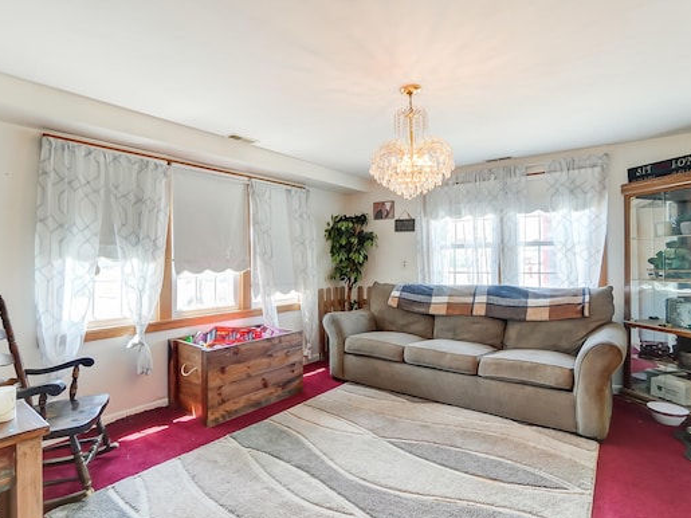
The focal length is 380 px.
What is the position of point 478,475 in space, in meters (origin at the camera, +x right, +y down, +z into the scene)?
(0.74, 1.22, 2.24)

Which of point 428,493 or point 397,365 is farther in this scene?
point 397,365

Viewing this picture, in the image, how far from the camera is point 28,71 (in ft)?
6.62

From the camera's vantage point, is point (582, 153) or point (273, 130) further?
point (582, 153)

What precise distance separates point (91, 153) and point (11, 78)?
70cm

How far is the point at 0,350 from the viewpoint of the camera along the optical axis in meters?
2.39

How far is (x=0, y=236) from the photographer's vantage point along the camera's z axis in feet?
7.78

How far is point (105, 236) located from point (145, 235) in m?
0.28

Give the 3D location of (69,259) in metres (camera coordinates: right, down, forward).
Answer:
(-1.95, 0.00, 2.60)

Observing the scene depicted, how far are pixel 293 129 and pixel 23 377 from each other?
2.45 meters

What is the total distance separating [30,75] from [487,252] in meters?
4.08

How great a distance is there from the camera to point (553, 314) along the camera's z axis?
136 inches

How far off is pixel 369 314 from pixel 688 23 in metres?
3.28

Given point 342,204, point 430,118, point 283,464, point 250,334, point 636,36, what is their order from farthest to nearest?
point 342,204 > point 250,334 > point 430,118 > point 283,464 > point 636,36

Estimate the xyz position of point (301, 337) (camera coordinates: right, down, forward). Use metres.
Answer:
(-0.43, 0.75, 3.68)

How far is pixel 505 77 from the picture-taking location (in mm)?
2248

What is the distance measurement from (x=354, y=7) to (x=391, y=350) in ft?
9.12

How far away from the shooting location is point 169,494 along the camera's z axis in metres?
2.00

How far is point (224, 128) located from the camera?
118 inches

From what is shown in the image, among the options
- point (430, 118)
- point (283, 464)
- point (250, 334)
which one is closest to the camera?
point (283, 464)

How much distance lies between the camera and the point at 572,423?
2.79m

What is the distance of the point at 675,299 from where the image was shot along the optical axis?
3.31 meters

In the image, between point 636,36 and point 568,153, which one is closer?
point 636,36
